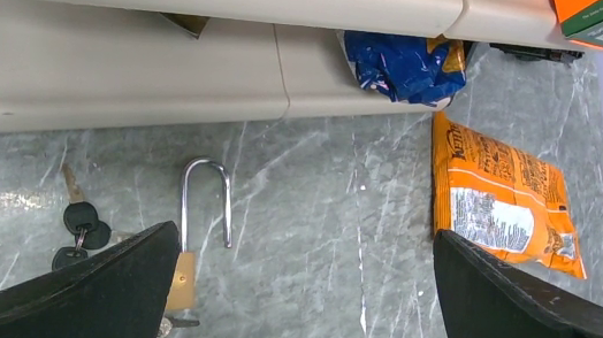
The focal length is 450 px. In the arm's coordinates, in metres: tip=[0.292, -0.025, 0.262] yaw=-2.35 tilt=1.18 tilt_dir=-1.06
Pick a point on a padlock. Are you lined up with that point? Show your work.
Padlock: at (180, 300)
Spot straight below the gripper: (141, 260)
Gap right in the image ~ 0.030 m
Gap up in the image ~ -0.031 m
Image right, in the arm's axes = (cos(yaw), sin(yaw)) = (cos(-2.35), sin(-2.35)) = (-0.703, -0.711)
Image up, in the arm's axes = (-sin(yaw), cos(yaw)) = (0.711, -0.703)
Move = gap right * image right + gap up * image up = 0.030 * (-0.703, -0.711) + (-0.031) * (0.711, -0.703) = (-0.043, 0.000) m
New position = tip + move = (0.292, -0.025) + (-0.043, 0.000) = (0.249, -0.025) m
Distance to move = sqrt((-0.043)**2 + 0.000**2) = 0.043 m
Lined up (within 0.02 m)? 0.043 >= 0.02, so no
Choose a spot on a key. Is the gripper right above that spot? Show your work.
Key: at (79, 215)
Spot straight below the gripper: (141, 260)
Gap right in the image ~ -0.049 m
Gap up in the image ~ 0.031 m
Image right, in the arm's axes = (cos(yaw), sin(yaw)) = (cos(-2.35), sin(-2.35)) = (-0.703, -0.711)
Image up, in the arm's axes = (-sin(yaw), cos(yaw)) = (0.711, -0.703)
Move = gap right * image right + gap up * image up = -0.049 * (-0.703, -0.711) + 0.031 * (0.711, -0.703) = (0.056, 0.013) m
New position = tip + move = (0.292, -0.025) + (0.056, 0.013) = (0.348, -0.012) m
Distance to move = sqrt(0.056**2 + 0.013**2) = 0.057 m
Lined up (within 0.02 m)? 0.057 >= 0.02, so no
